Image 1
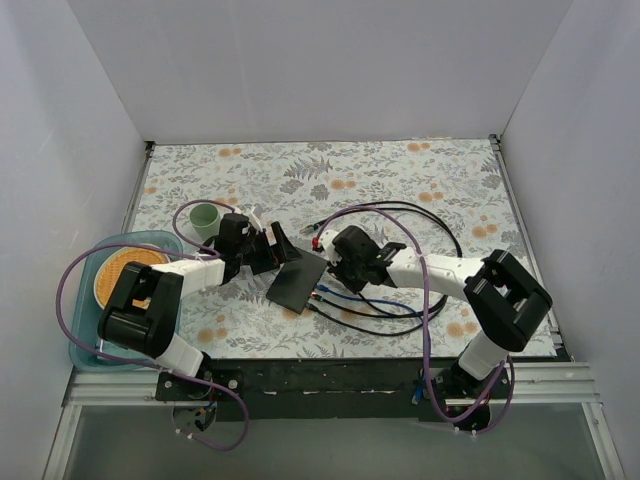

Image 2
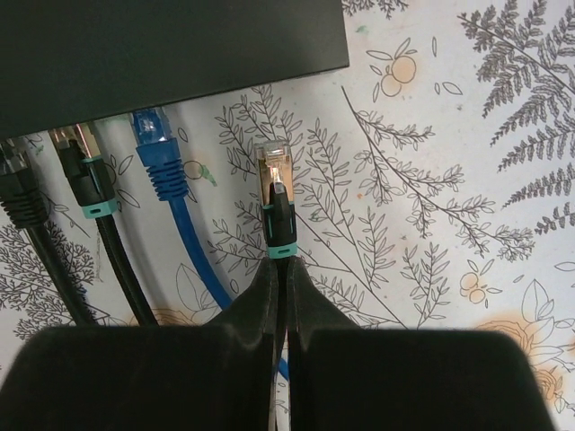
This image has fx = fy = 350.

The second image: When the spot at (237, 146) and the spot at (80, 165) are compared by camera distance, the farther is the spot at (237, 146).
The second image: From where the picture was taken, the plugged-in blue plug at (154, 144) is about 13 cm away.
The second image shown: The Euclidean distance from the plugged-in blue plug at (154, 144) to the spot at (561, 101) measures 16 cm.
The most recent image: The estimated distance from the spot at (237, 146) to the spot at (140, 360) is 12 cm.
